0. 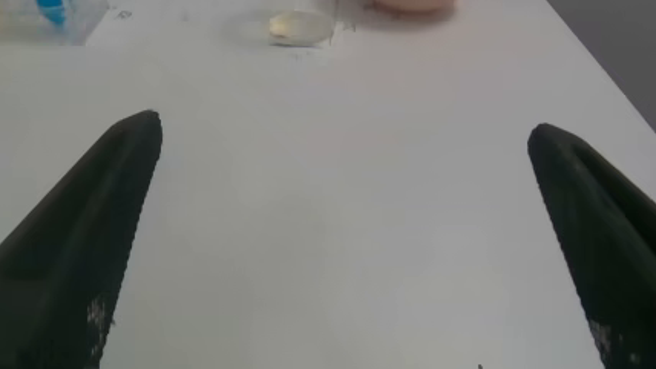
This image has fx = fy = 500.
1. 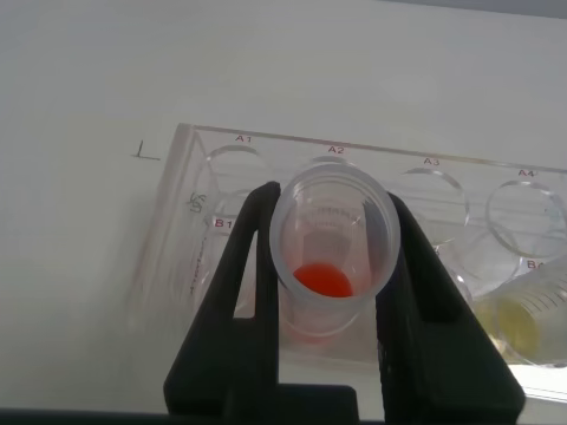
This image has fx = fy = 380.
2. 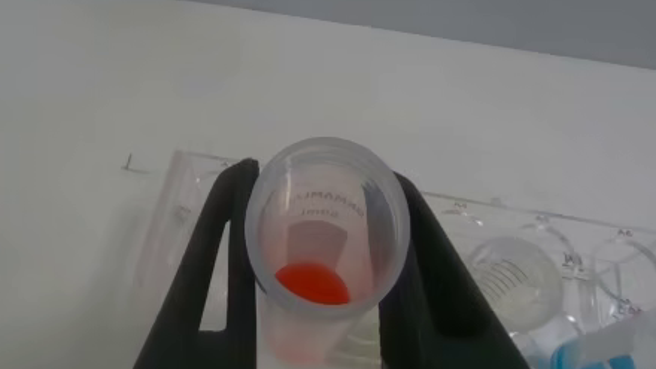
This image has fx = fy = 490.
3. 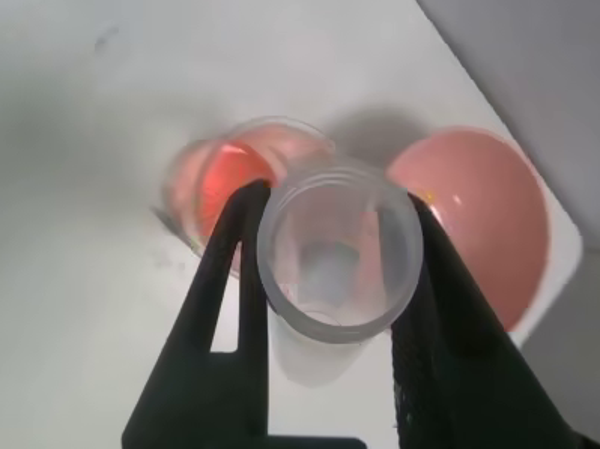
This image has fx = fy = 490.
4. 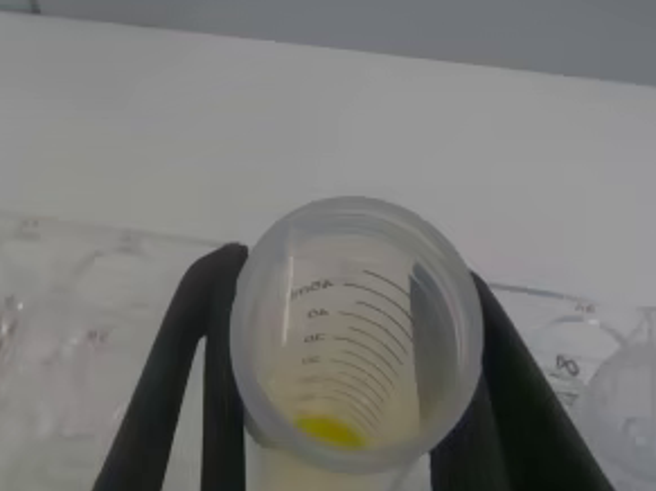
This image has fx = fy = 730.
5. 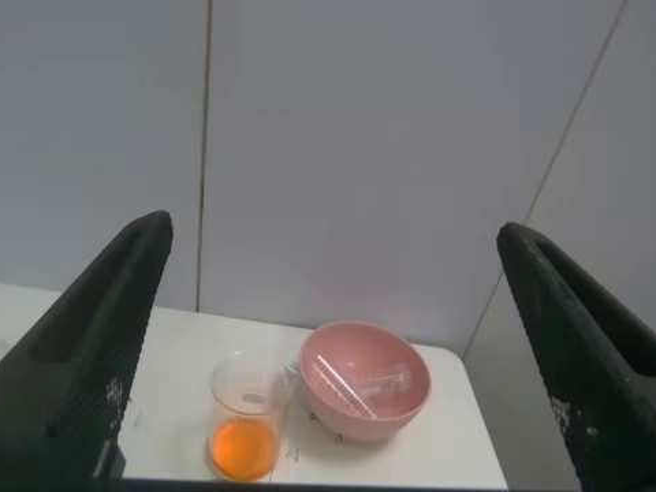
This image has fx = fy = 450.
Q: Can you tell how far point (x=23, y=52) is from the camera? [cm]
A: 45
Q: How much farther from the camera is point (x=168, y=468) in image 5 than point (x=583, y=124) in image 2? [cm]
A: 7
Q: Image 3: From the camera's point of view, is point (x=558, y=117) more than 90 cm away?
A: No.
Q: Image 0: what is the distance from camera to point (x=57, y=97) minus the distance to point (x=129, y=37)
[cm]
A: -8
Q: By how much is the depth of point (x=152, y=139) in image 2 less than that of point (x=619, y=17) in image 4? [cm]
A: 5
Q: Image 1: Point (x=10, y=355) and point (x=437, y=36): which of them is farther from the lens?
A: point (x=437, y=36)
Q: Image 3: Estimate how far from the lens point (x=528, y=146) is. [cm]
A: 42
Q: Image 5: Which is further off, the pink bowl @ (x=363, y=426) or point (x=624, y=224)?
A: point (x=624, y=224)
